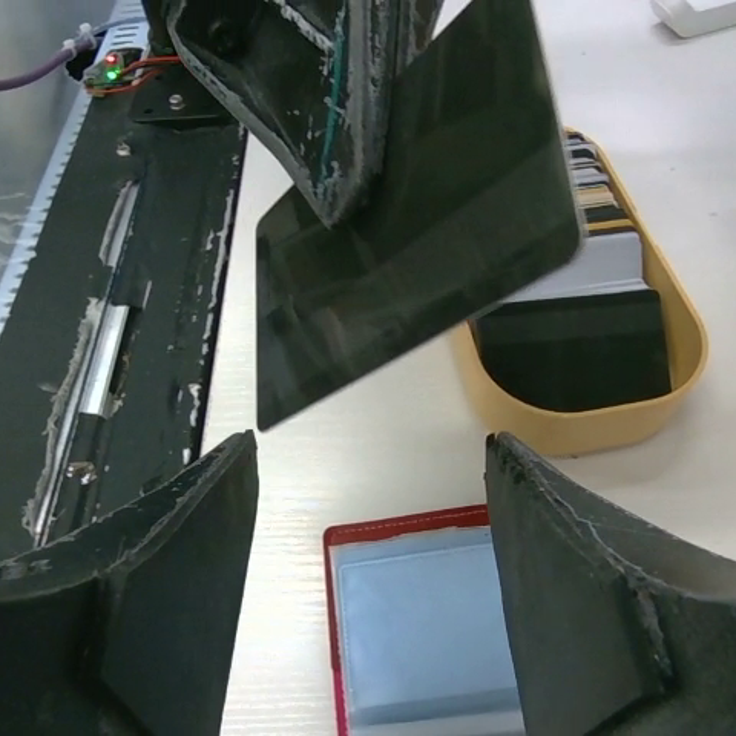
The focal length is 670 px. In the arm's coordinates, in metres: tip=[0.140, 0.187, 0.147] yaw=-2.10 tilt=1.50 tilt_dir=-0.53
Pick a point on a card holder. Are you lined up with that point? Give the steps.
Card holder: pixel (422, 667)
Where the gripper would land, going straight down: (369, 444)
Offset right in the image: about 0.013 m
Offset up in the image: about -0.022 m
Image right, in the arm's axes = (cos(yaw), sin(yaw)) = (cos(-2.10), sin(-2.10)) = (-0.505, -0.863)
Image up, in the arm's axes = (-sin(yaw), cos(yaw)) = (0.863, -0.505)
Move = offset right * image right + offset up * image up = 0.013 * (-0.505, -0.863) + (-0.022) * (0.863, -0.505) = (-0.026, 0.000) m
Goal = tip + move = (0.140, 0.187) + (-0.026, 0.000) = (0.114, 0.187) m
Length of the move = sqrt((-0.026)^2 + 0.000^2) = 0.026 m
Lined up (within 0.02 m)? 0.026 >= 0.02, so no
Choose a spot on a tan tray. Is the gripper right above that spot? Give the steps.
Tan tray: pixel (563, 433)
Where the gripper would land, going straight down: (369, 444)
Offset right in the image: about 0.075 m
Offset up in the image: about 0.065 m
Image right, in the arm's axes = (cos(yaw), sin(yaw)) = (cos(-2.10), sin(-2.10)) = (-0.505, -0.863)
Image up, in the arm's axes = (-sin(yaw), cos(yaw)) = (0.863, -0.505)
Move = offset right * image right + offset up * image up = 0.075 * (-0.505, -0.863) + 0.065 * (0.863, -0.505) = (0.018, -0.098) m
Goal = tip + move = (0.140, 0.187) + (0.018, -0.098) = (0.158, 0.089) m
Length of the move = sqrt(0.018^2 + (-0.098)^2) = 0.100 m
Lined up (within 0.02 m)? 0.100 >= 0.02, so no
